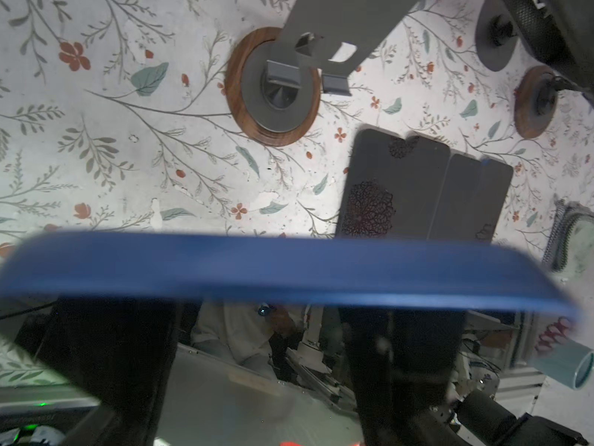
Prompt: Camera-to-point (532, 395) range?
Response: 62.0 centimeters

Prompt: Camera-to-point (446, 167) range?
Response: 33.1 centimeters

Prompt: Camera-to-point (509, 182) range?
Response: 39.6 centimeters

Prompt: Camera-to-point (239, 79) range?
Response: 20.3 centimeters

Prompt: Camera-to-point (121, 390) range?
Response: 5.9 centimeters

